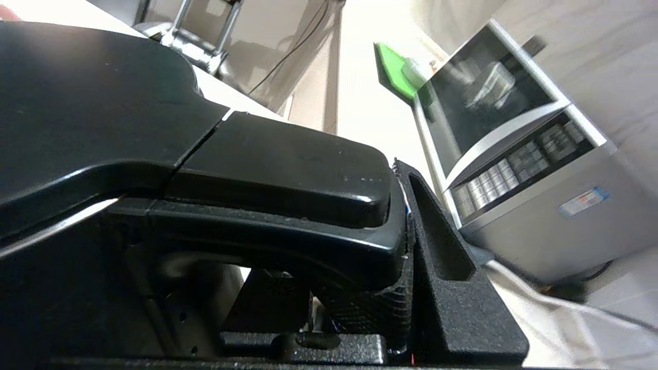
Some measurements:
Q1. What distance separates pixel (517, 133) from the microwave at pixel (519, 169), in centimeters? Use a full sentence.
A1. The actual distance between pixel (517, 133) and the microwave at pixel (519, 169) is close to 6.8 cm.

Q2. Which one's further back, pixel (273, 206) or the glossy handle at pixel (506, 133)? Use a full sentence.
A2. Between pixel (273, 206) and the glossy handle at pixel (506, 133), the object deeper in the scene is the glossy handle at pixel (506, 133).

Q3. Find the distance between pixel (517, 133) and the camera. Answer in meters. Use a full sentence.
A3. The camera is separated from pixel (517, 133) by 0.585 m.

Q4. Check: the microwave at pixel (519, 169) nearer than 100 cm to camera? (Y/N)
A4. Y.

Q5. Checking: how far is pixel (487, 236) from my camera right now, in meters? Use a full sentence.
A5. From the lens, pixel (487, 236) is about 0.640 m away.

